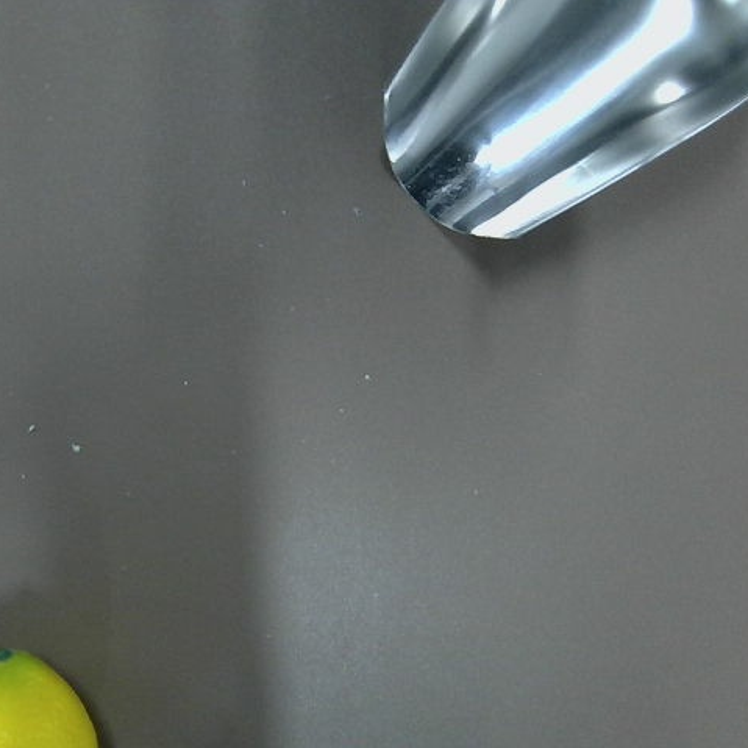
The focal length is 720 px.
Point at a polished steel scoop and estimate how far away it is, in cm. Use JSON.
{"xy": [527, 103], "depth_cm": 24.9}
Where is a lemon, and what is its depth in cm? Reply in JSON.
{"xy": [8, 701], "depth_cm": 25.8}
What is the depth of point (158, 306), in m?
0.284
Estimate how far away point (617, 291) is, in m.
0.274
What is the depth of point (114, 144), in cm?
27.8
